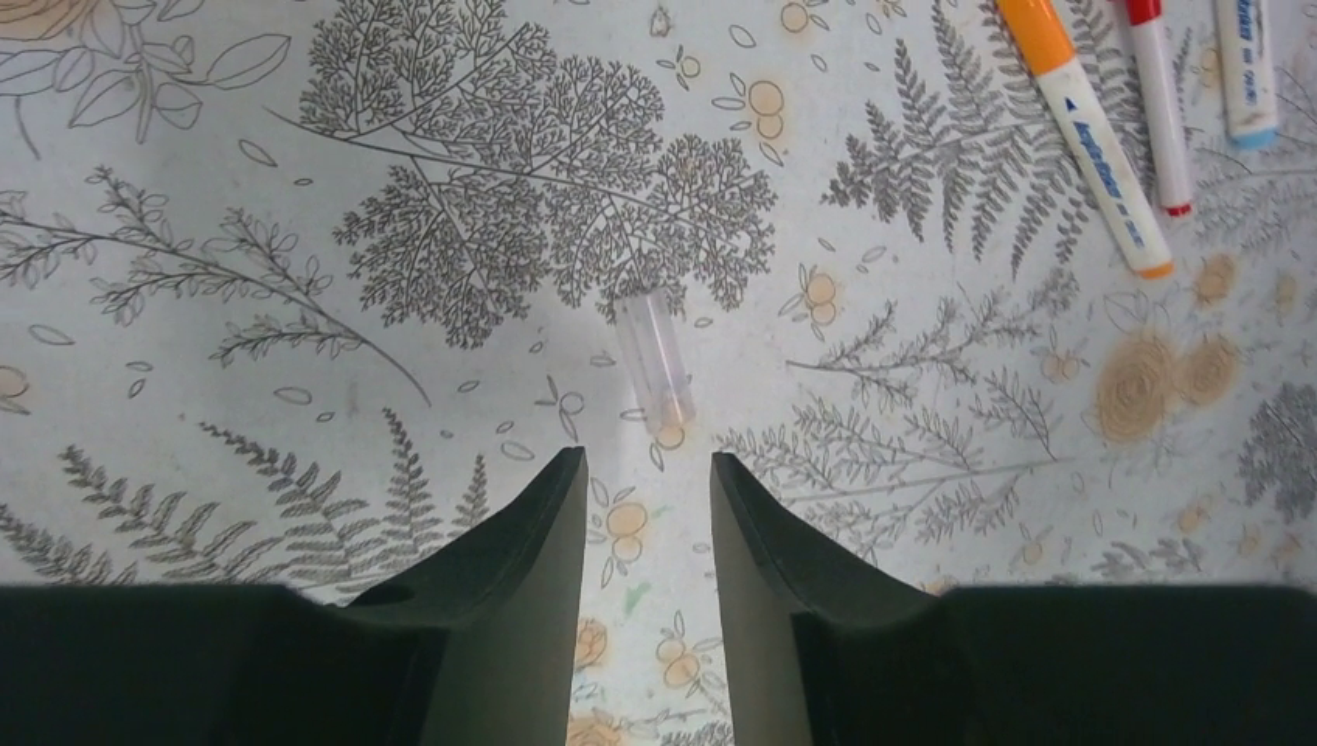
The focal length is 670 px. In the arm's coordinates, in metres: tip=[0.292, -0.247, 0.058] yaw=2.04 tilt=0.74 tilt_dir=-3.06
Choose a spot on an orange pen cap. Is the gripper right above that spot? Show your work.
Orange pen cap: pixel (1049, 34)
Where the gripper would land: (595, 410)
Error right in the image: about 0.143 m
Error up in the image: about 0.115 m
Image right, in the arm's axes = (cos(yaw), sin(yaw)) = (cos(2.04), sin(2.04)) = (-0.452, 0.892)
Image up, in the arm's axes = (-sin(yaw), cos(yaw)) = (-0.892, -0.452)
Move = error right * image right + error up * image up = 0.143 * (-0.452, 0.892) + 0.115 * (-0.892, -0.452) = (-0.167, 0.076) m
New position = tip + move = (0.292, -0.247) + (-0.167, 0.076) = (0.125, -0.171) m
Distance to move = sqrt((-0.167)^2 + 0.076^2) = 0.183 m
Lined up (within 0.02 m)? 0.183 >= 0.02, so no
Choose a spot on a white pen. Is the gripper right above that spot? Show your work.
White pen: pixel (1246, 92)
Where the gripper would land: (595, 410)
Error right in the image: about 0.241 m
Error up in the image: about 0.106 m
Image right, in the arm's axes = (cos(yaw), sin(yaw)) = (cos(2.04), sin(2.04)) = (-0.452, 0.892)
Image up, in the arm's axes = (-sin(yaw), cos(yaw)) = (-0.892, -0.452)
Move = error right * image right + error up * image up = 0.241 * (-0.452, 0.892) + 0.106 * (-0.892, -0.452) = (-0.203, 0.167) m
New position = tip + move = (0.292, -0.247) + (-0.203, 0.167) = (0.089, -0.080) m
Distance to move = sqrt((-0.203)^2 + 0.167^2) = 0.263 m
Lined up (within 0.02 m)? 0.263 >= 0.02, so no
